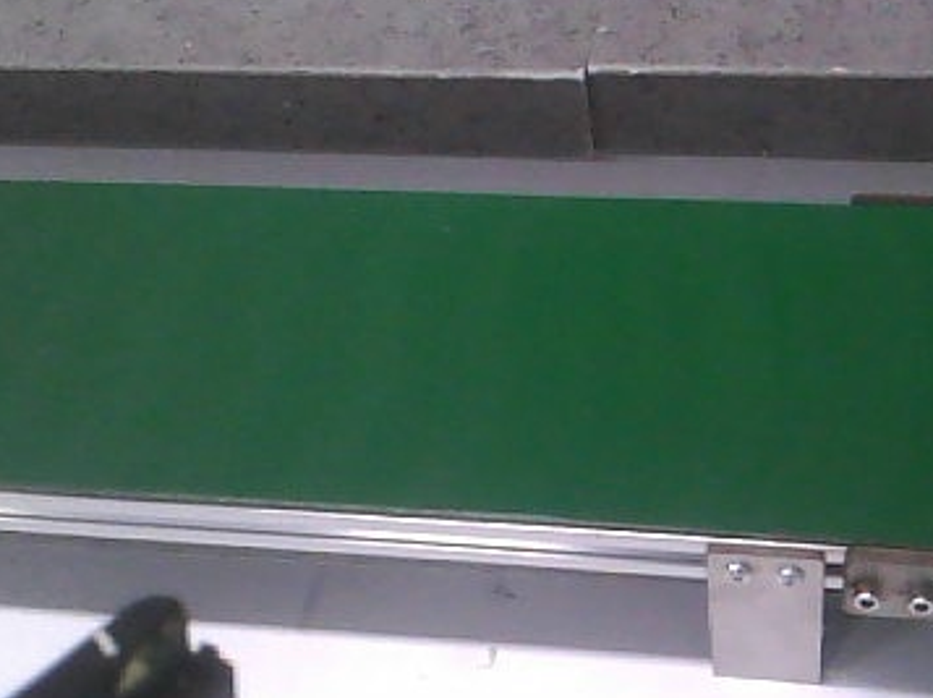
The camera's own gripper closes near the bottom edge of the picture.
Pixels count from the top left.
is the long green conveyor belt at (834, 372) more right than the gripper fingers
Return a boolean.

true

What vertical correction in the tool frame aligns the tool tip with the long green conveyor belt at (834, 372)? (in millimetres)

down 84 mm

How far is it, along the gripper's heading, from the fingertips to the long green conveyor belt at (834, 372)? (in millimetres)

~277 mm

